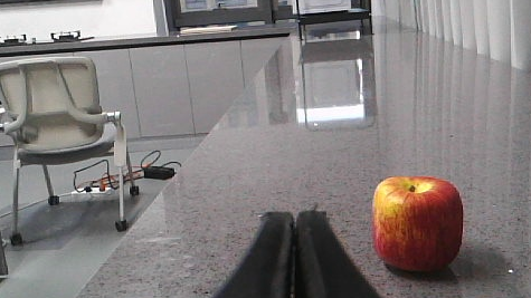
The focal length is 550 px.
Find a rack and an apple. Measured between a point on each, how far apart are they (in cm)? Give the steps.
Rack: at (330, 16), depth ≈ 256.7 cm
Apple: at (418, 221), depth ≈ 38.4 cm
Gap in the image plane ≈ 53.6 cm
Depth gap = 256.7 - 38.4 = 218.3 cm
Straight-line distance = √(gap in the image plane² + depth gap²) = √(53.6² + 218.3²) = 224.8 cm
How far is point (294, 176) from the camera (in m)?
0.652
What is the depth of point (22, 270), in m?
2.296
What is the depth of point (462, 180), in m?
0.594
